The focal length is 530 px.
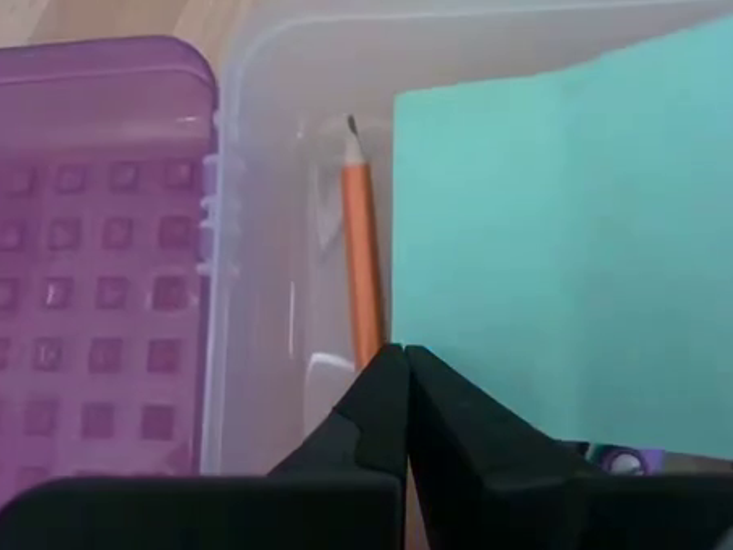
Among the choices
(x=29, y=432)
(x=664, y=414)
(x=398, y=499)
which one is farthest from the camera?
(x=29, y=432)

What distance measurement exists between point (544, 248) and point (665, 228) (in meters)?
0.02

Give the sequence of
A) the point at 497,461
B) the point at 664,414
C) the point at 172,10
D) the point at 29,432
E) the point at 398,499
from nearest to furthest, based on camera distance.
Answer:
the point at 398,499 < the point at 497,461 < the point at 664,414 < the point at 29,432 < the point at 172,10

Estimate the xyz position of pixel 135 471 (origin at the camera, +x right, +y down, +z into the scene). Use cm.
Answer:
(-5.9, 5.0, 13.1)

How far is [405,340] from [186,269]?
0.07 meters

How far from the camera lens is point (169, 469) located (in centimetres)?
13.0

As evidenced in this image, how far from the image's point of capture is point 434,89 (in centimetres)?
11.5

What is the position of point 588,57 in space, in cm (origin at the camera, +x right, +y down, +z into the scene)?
(4.9, -4.8, 11.7)

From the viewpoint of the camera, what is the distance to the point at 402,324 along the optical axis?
0.354ft

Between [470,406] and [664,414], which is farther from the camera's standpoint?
[664,414]

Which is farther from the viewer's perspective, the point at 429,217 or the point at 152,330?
the point at 152,330

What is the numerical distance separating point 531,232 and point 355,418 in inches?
2.23

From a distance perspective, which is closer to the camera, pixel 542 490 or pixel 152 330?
pixel 542 490

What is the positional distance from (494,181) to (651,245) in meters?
0.03

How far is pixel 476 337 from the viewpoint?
0.11m

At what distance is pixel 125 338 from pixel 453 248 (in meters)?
0.09

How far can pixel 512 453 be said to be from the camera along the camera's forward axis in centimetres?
6.3

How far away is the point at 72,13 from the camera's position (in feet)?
0.54

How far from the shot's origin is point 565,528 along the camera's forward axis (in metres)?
0.04

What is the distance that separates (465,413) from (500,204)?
5.0cm

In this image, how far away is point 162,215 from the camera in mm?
143

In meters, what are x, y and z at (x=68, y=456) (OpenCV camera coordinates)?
(-0.077, 0.047, 0.133)

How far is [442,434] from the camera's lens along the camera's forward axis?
0.242 feet
